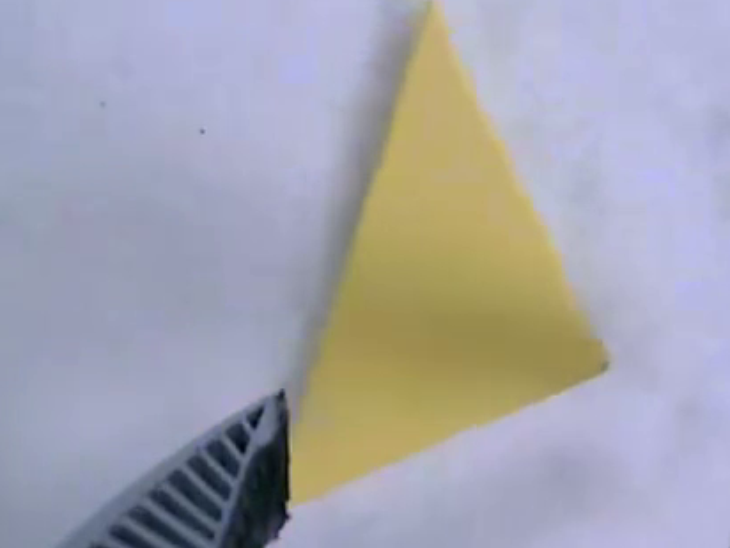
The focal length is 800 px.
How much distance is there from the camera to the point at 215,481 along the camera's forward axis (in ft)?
0.33

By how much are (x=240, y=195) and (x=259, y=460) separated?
0.180ft

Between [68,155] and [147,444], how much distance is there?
0.06m

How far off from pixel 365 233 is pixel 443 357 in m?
0.03

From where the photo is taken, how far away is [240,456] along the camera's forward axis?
0.11 m

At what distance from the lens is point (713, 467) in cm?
14.8

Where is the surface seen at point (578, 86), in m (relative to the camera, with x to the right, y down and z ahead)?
(0.035, -0.031, 0.135)

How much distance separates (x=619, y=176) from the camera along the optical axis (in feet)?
0.45

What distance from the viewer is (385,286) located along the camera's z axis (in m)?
0.14

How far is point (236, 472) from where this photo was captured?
104 millimetres

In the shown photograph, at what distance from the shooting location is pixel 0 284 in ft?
0.50

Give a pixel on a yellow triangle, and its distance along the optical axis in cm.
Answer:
(442, 272), 14.3 cm

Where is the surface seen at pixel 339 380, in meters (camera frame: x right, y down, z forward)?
(-0.005, 0.020, 0.150)

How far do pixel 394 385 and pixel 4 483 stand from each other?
8.4 centimetres

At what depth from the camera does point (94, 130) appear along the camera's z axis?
5.68 inches
